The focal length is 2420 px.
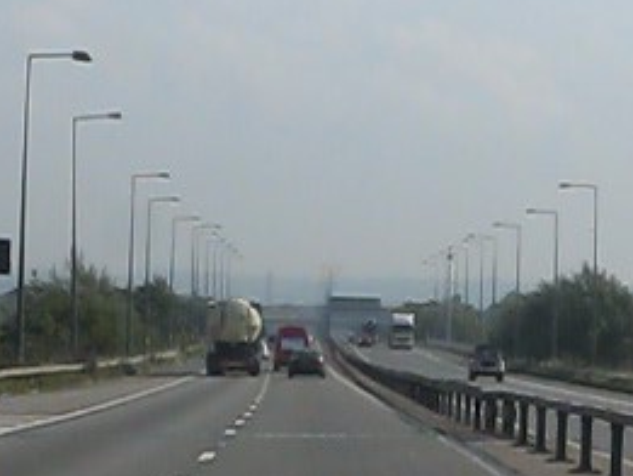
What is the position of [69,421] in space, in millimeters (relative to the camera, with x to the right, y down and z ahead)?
(-5196, 3859, 51412)

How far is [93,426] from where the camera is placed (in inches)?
1927

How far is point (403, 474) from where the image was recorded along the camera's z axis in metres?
32.6

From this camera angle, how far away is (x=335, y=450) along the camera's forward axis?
130 feet

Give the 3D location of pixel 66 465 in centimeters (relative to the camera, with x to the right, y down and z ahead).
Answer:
(-344, 313, 3367)

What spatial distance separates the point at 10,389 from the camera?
75135 millimetres

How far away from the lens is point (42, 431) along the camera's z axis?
45679mm

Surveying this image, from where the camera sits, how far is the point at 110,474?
31.6m

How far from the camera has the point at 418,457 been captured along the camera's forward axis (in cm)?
3756

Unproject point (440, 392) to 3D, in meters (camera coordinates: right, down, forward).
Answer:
(3.15, 3.93, 61.82)

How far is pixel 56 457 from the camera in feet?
117

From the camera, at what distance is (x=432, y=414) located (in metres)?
60.4
